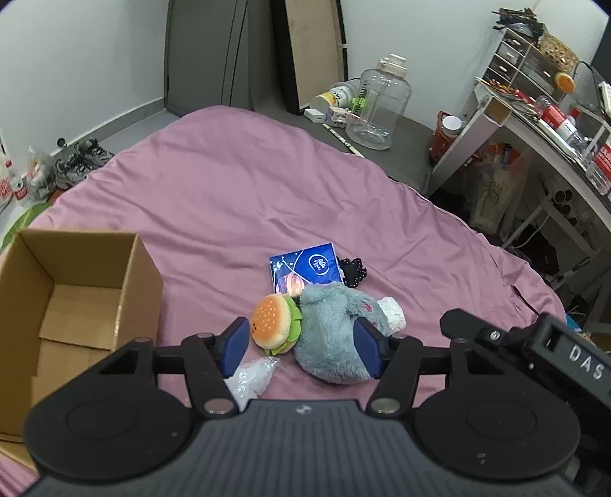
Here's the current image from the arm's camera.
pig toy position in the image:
not in this picture
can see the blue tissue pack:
yes
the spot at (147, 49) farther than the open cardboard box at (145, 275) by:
78.9 centimetres
